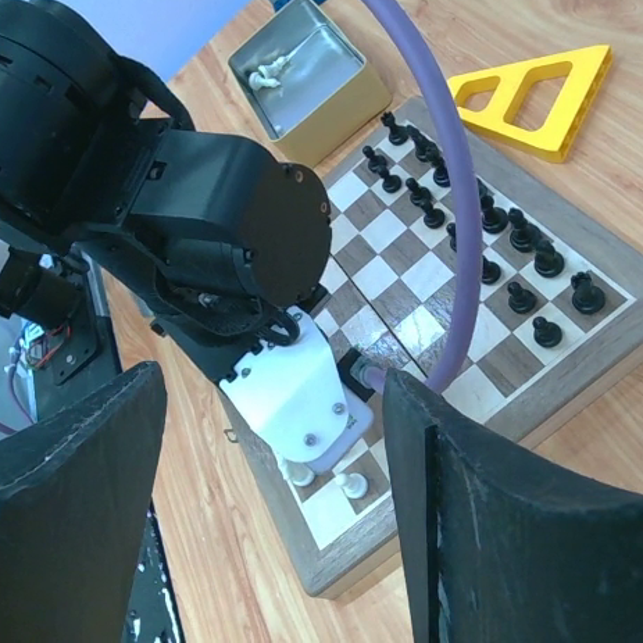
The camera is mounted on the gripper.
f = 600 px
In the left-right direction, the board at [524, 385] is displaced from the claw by 14 centimeters to the right.
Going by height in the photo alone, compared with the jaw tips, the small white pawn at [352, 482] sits lower.
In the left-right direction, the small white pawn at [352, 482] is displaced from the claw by 4 centimeters to the right.
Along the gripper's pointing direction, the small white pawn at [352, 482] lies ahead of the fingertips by 7 centimeters.
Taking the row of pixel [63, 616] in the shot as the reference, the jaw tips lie above it.
